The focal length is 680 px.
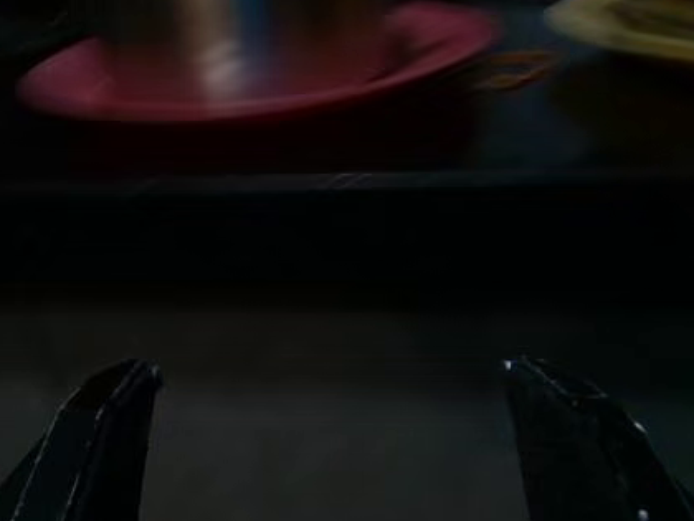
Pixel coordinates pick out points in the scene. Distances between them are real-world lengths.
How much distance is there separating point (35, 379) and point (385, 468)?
0.176 metres

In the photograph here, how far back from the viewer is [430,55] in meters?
0.333

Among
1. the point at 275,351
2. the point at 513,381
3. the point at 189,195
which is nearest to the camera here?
the point at 513,381

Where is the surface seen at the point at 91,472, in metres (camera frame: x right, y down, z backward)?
(-0.029, 0.024, -0.072)

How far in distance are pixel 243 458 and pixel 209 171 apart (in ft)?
0.509

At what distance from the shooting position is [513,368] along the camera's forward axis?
0.360 feet

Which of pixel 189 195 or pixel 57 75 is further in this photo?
pixel 57 75

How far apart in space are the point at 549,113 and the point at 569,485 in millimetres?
216

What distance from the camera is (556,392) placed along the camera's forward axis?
0.094 m

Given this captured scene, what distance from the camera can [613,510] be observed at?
0.076 meters

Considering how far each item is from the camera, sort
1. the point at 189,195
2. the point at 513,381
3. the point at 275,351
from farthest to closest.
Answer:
the point at 275,351, the point at 189,195, the point at 513,381

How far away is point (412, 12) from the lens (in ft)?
1.276

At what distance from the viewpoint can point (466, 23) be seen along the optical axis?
344 millimetres

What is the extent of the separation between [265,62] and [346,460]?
0.186m

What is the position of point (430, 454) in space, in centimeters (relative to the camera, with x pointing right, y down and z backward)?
(3.8, 9.1, -31.6)

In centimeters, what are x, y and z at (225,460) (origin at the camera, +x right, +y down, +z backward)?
(-6.1, 10.0, -33.0)

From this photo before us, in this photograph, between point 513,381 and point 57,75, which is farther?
point 57,75

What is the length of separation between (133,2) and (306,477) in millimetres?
230

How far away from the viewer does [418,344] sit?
28.6cm

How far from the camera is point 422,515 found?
0.337m

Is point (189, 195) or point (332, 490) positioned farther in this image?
point (332, 490)

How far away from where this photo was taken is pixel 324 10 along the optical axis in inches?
11.22

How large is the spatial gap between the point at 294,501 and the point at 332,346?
10.4 centimetres
